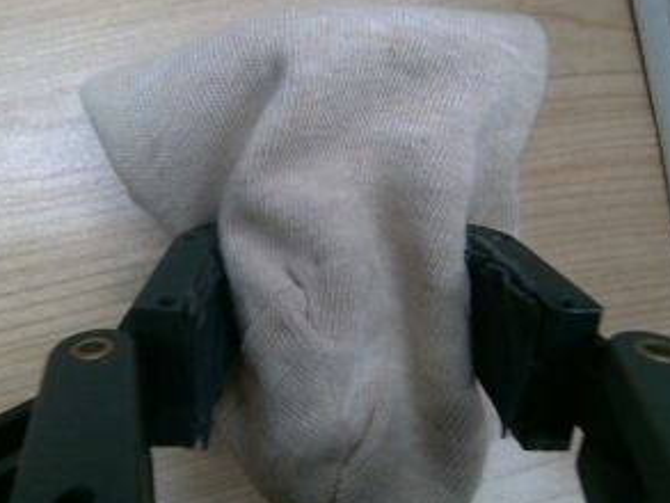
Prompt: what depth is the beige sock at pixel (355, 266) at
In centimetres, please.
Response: 8.0 centimetres.

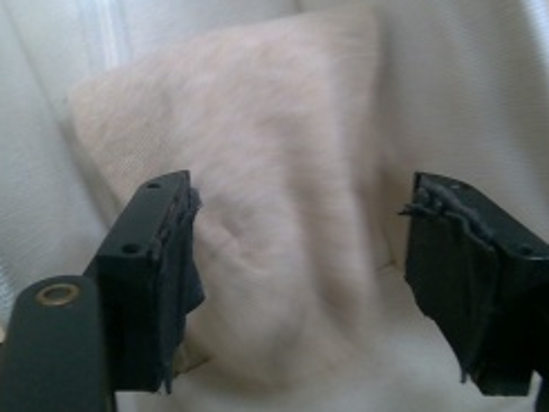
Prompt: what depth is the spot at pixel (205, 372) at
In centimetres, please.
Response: 17.8 centimetres.

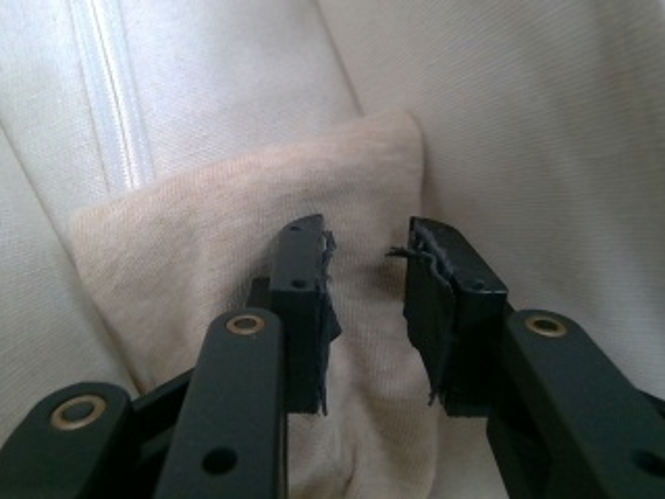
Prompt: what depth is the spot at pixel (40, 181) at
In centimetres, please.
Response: 11.8 centimetres.

